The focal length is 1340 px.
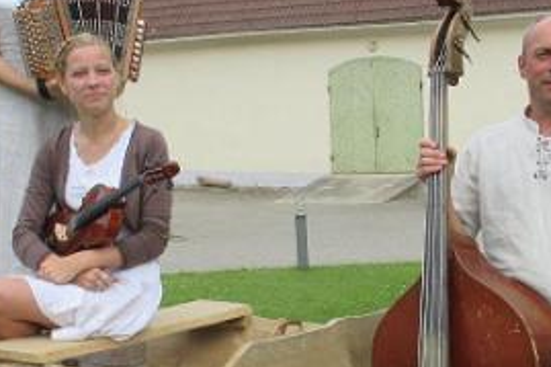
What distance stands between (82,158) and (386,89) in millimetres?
21325

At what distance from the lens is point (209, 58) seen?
27.2 meters

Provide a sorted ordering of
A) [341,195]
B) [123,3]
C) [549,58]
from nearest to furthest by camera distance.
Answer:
1. [549,58]
2. [123,3]
3. [341,195]

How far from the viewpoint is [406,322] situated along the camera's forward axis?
3709mm

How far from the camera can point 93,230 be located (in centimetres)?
419

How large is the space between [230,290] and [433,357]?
8.61 meters

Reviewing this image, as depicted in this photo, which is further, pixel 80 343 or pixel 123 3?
pixel 123 3

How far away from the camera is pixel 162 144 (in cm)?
431

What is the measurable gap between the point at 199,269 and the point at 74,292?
10.6 meters

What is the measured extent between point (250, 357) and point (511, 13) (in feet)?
68.7

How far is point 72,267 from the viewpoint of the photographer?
13.6 ft

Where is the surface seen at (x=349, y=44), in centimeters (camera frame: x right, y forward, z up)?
(141, 2572, 266)

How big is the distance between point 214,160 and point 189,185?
0.83 meters

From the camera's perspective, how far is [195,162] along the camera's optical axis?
2760cm

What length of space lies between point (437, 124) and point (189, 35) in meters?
23.5

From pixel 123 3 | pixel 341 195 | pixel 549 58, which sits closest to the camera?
pixel 549 58

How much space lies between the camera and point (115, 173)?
14.0 ft

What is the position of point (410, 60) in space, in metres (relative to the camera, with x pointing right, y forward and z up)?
(2.54, 25.18, 2.30)

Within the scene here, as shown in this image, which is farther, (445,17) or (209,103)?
(209,103)

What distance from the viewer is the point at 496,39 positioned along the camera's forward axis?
24160 mm

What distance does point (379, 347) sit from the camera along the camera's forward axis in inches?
148

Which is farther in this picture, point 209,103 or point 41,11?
point 209,103

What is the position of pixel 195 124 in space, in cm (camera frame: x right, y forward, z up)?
(-162, 2748, 120)
